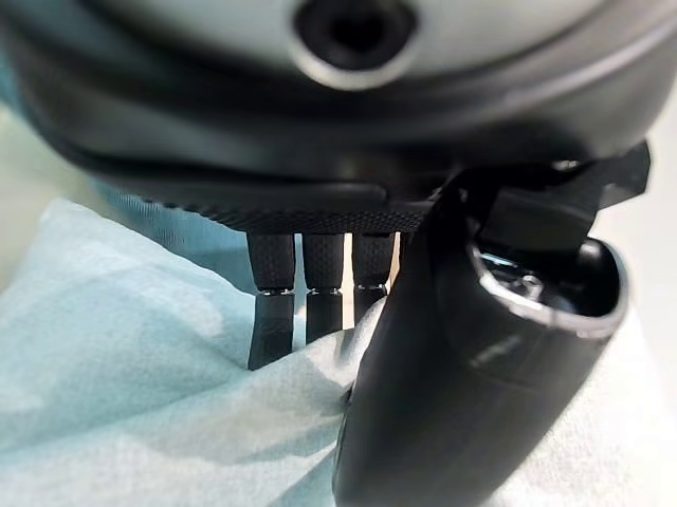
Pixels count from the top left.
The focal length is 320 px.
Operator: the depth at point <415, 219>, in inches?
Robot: 3.4 inches.
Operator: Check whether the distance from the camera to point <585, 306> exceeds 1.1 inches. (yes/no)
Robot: Yes.
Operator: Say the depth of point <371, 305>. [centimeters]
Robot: 14.5 centimeters.
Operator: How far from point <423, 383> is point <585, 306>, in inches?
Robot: 1.4 inches.
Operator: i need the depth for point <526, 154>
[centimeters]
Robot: 5.8 centimeters.
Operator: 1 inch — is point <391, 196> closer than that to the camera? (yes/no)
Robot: No.
